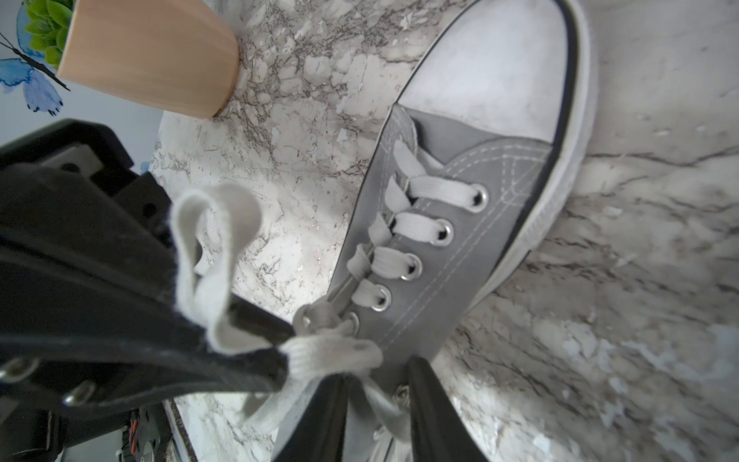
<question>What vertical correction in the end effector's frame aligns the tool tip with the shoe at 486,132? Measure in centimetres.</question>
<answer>Up: 7.6 cm</answer>
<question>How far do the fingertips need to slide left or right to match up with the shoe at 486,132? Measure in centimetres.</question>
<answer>Right: 3.9 cm</answer>
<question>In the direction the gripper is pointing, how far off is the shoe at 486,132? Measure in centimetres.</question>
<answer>3.3 cm</answer>
